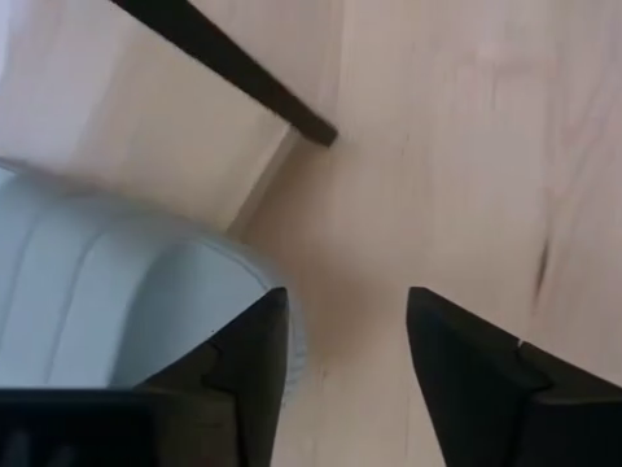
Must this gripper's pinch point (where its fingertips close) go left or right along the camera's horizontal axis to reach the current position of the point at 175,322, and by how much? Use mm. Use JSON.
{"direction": "left", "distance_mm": 59}

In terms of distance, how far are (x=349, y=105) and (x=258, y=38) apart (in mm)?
73

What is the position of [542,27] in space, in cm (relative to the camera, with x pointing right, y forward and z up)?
(10.4, 19.0, 9.2)

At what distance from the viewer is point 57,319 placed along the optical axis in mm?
149

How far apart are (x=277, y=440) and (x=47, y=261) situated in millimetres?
148

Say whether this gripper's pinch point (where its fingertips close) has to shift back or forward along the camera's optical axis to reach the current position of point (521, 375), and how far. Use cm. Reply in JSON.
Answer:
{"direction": "back", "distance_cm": 4.7}

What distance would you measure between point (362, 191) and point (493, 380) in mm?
158

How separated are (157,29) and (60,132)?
0.17 meters

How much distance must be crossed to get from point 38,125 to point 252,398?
24.6 centimetres

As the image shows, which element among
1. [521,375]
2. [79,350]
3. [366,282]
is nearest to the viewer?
[521,375]

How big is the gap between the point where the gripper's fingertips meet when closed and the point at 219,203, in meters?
0.10

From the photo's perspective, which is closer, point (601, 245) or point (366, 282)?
point (601, 245)

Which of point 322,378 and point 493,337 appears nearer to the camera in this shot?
point 493,337

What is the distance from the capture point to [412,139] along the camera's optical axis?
0.21 meters

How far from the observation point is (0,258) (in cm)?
15.3

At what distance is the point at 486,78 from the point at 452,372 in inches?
6.56

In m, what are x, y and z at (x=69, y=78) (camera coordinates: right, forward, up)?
(-0.136, 0.232, 0.087)

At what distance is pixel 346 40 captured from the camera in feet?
0.74

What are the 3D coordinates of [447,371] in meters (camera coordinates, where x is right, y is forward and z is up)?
(0.025, 0.076, -0.025)

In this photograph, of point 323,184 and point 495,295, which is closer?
point 495,295

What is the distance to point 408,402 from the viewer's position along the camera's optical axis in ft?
0.66

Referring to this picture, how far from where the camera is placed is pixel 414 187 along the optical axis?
20.7 cm

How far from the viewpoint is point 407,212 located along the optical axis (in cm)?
20.7

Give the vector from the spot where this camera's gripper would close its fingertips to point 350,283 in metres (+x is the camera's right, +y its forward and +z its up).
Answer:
(0.013, 0.105, -0.005)

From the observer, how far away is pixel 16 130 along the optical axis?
24.7 centimetres

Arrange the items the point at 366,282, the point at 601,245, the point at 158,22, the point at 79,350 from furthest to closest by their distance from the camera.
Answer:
the point at 366,282, the point at 601,245, the point at 79,350, the point at 158,22

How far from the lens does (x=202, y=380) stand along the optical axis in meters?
0.06
